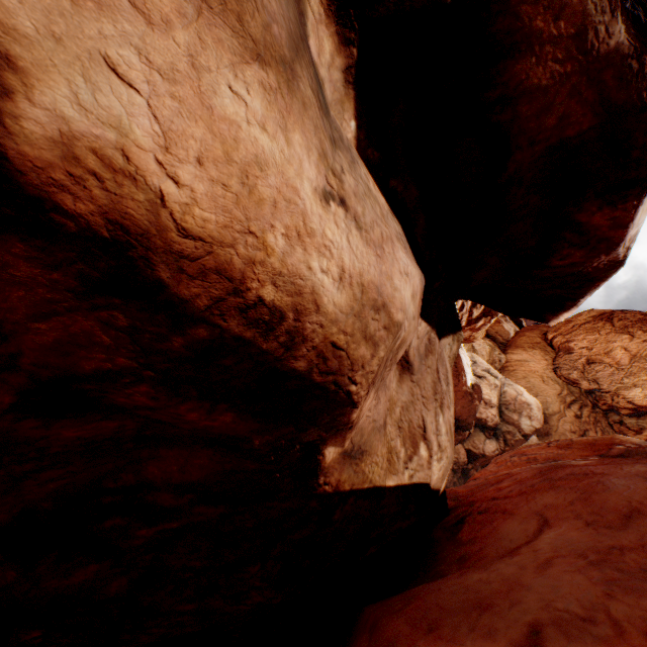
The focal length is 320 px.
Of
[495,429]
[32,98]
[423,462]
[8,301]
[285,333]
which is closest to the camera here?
[32,98]

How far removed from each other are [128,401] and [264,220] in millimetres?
1124

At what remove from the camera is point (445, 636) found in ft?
5.66

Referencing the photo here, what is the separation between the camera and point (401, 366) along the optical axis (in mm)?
4172

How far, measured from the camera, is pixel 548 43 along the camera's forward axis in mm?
2254

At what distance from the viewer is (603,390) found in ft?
104

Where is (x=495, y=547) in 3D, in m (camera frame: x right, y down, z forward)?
(1.90, 2.46, 3.56)

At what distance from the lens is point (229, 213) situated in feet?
4.18

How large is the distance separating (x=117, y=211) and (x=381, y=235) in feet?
5.09

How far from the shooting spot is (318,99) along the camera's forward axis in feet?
5.62

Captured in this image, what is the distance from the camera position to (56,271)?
1.09 metres

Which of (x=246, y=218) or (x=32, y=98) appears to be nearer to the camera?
(x=32, y=98)

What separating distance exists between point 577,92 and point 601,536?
374 cm

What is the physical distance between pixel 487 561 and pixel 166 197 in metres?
3.98

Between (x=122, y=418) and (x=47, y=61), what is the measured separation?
62.6 inches

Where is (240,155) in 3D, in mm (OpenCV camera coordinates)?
(-317, -641, 1231)

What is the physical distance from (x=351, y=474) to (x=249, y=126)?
281cm

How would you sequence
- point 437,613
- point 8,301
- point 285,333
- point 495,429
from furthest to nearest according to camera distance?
point 495,429, point 437,613, point 285,333, point 8,301

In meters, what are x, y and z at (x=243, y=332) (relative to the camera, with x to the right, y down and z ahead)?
(-0.36, 0.04, 1.44)

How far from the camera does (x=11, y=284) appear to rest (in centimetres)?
109

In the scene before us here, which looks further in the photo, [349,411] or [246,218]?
[349,411]

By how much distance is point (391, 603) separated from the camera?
2545 millimetres

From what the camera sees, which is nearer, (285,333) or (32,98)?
(32,98)
